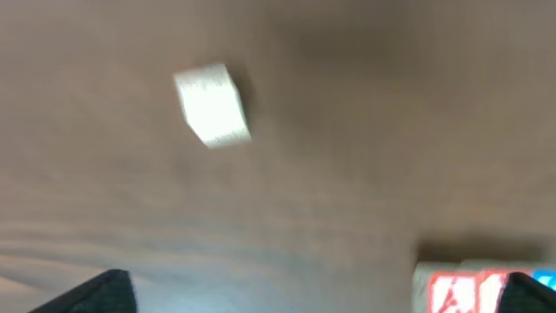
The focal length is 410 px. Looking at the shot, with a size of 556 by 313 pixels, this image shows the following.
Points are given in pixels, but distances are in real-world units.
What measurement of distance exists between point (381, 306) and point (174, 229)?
14.8 cm

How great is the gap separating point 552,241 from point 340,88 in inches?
7.39

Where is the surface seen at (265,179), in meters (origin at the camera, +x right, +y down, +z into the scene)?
(-0.008, 0.016, 0.282)

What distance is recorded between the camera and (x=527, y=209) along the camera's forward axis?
0.908 ft

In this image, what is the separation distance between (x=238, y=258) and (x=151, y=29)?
17.2 cm

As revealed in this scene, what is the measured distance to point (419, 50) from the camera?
0.293m

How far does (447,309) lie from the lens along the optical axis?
0.787ft

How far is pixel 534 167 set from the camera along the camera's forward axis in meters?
0.281

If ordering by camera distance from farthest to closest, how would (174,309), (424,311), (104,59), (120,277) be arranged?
(104,59)
(174,309)
(424,311)
(120,277)

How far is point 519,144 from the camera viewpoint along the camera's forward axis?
0.928 ft

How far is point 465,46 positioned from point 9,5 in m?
0.332

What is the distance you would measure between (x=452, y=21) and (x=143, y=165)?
9.80 inches

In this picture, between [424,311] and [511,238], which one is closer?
[424,311]

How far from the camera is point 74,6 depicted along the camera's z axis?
0.300 m

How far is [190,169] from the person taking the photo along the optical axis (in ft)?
0.930

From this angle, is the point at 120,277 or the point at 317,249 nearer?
the point at 120,277

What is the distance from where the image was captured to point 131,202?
0.281m

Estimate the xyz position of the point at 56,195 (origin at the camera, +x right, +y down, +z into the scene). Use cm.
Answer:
(-14.6, 2.6, 28.2)

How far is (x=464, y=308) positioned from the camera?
0.239m

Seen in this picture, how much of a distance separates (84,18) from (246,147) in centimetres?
14.9

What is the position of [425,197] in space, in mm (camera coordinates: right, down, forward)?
(104, 29, 279)

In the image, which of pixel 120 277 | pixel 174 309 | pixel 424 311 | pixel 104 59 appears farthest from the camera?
pixel 104 59

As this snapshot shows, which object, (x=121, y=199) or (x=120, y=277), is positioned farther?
(x=121, y=199)
